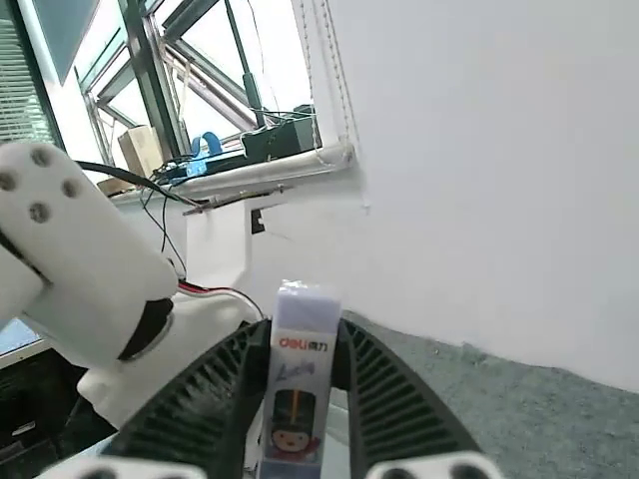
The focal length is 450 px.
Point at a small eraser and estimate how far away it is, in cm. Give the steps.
Location: (297, 384)
Endpoints: (268, 378), (330, 387)
Size in pixels = √((330 - 268)² + (387 - 378)²) = 63 px
Physical size ≈ 1.7 cm
Depth = focal length · physical size / size in pixels = 450 · 1.7 / 63 = 12.1 cm
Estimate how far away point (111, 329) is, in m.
0.155
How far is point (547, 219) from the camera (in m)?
0.424
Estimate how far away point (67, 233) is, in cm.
14.2
